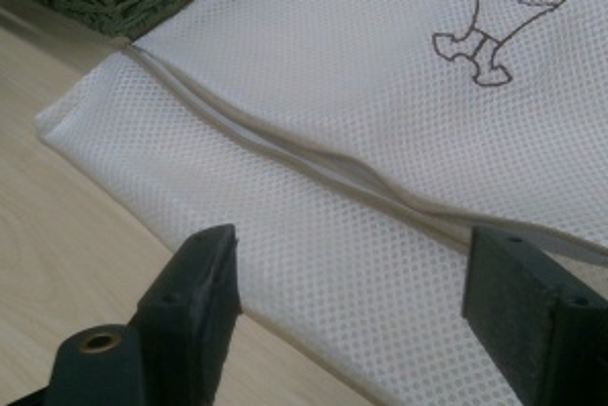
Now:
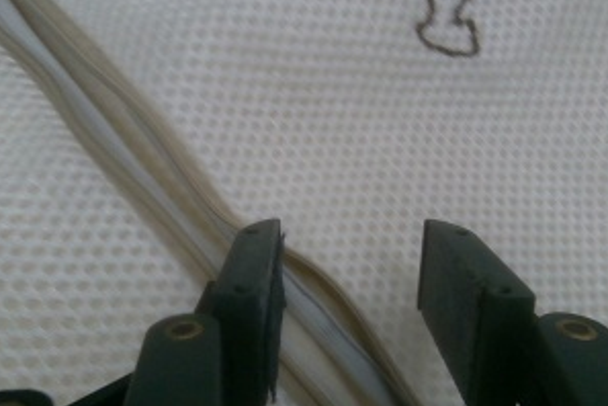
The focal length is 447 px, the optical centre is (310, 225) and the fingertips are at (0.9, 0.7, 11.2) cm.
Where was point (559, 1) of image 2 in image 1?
[546, 37]
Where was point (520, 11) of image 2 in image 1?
[526, 50]
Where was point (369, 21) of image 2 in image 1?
[447, 84]
